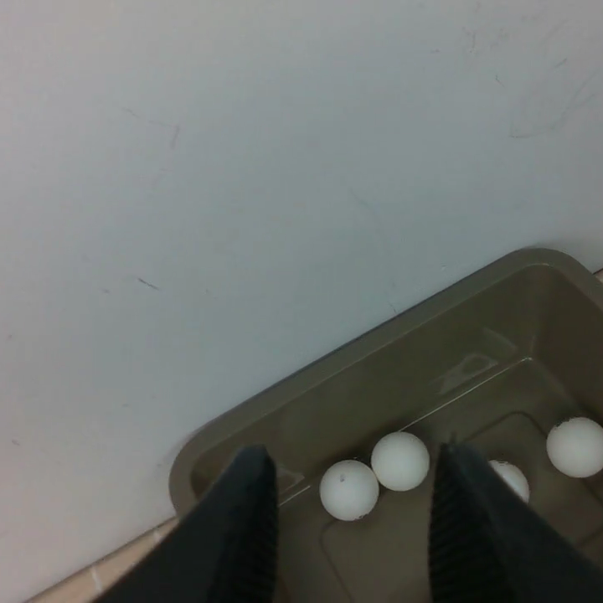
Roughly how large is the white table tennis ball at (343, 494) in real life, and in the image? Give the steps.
Physical size ≈ 4.0 cm
Edges: (327, 511), (369, 469)
Size in the image = √((369 − 327)² + (511 − 469)²) = 59 px
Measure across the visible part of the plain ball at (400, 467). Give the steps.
Physical size ≈ 3.9 cm
Edges: (400, 432), (400, 491)
Size in the image = 491 − 432 = 59 px
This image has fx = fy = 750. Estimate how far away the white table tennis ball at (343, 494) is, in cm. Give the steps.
Depth = focal length × physical size ÷ size in the image = 750 × 4.0 ÷ 59 = 50.8 cm
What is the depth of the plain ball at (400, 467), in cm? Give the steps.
Depth = focal length × physical size ÷ size in the image = 750 × 3.9 ÷ 59 = 49.6 cm
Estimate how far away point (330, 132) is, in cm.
36.5
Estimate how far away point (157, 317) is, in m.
0.396
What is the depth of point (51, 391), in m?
0.394
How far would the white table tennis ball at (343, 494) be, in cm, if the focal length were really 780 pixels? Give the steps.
Depth = focal length × physical size ÷ size in the image = 780 × 4.0 ÷ 59 = 52.9 cm
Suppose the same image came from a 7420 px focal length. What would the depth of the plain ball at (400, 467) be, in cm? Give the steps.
Depth = focal length × physical size ÷ size in the image = 7420 × 3.9 ÷ 59 = 490.5 cm
